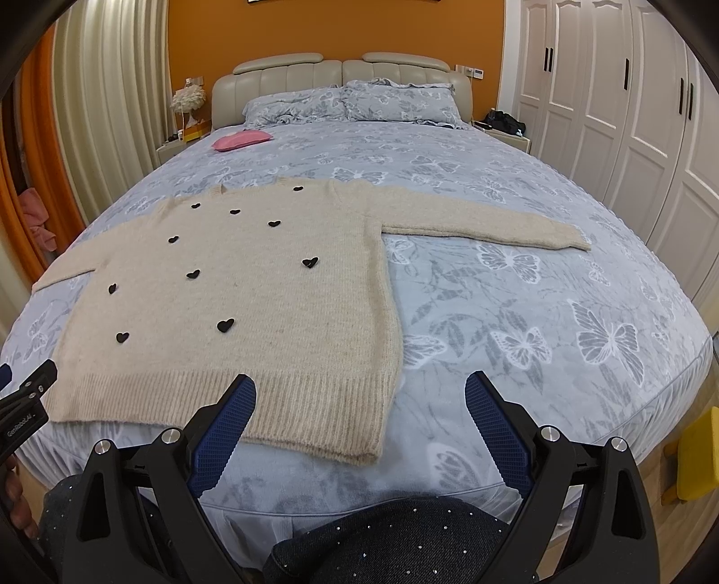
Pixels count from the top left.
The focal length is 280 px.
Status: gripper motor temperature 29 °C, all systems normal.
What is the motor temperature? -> 29 °C
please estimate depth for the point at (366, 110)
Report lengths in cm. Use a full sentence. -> The distance between the camera and the point at (366, 110) comes out to 122.9 cm.
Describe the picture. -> A beige sweater with black hearts is spread out on a large bed with butterfly-patterned bedding, in a bedroom with an orange wall and white wardrobes, with black gripper jaws in the foreground.
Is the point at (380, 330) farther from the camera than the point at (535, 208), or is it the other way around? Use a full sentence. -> Of the point at (380, 330) and the point at (535, 208), the camera is farther from the point at (535, 208).
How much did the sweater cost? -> Can't tell from the photo.
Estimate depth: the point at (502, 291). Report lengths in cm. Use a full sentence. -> The point at (502, 291) sits 31.7 cm from the camera.
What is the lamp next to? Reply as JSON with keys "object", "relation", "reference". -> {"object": "lamp", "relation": "next to", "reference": "bed"}
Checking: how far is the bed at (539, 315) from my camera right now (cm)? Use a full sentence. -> Along the camera's viewing axis, the bed at (539, 315) is 28.9 cm out.
